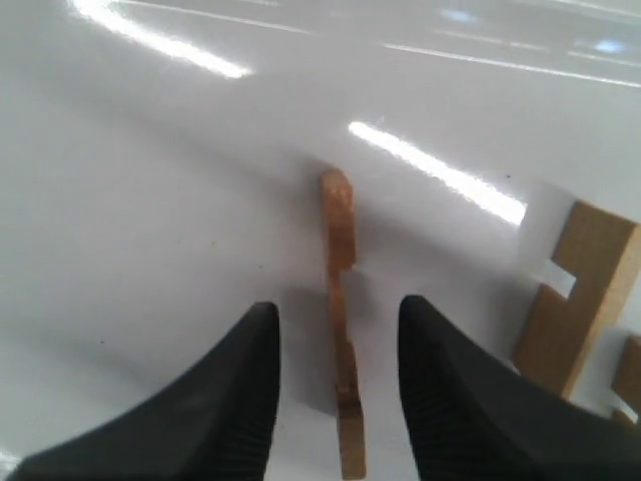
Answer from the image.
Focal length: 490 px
Which is the more faraway one, the spot at pixel (511, 414) or the tray @ (151, 200)? Reply in plain English. Answer: From the camera's viewpoint, the farther of the spot at pixel (511, 414) and the tray @ (151, 200) is the tray @ (151, 200).
What's the depth to the spot at pixel (221, 184)? Reply in plain English. Answer: Seen from the camera, the spot at pixel (221, 184) lies at a depth of 13 centimetres.
Which is nearer to us in this shot, the spot at pixel (149, 203) or the spot at pixel (98, 436)? Reply in plain English. Answer: Between the spot at pixel (149, 203) and the spot at pixel (98, 436), the lens is nearest to the spot at pixel (98, 436).
How far is the spot at pixel (170, 81) from where the picture was taken? Reply in plain English. Answer: The distance between the lens and the spot at pixel (170, 81) is 13 centimetres.
At what distance from the camera does the spot at pixel (490, 53) appear? Reply in plain English. Answer: Looking through the camera, the spot at pixel (490, 53) is about 13 centimetres away.
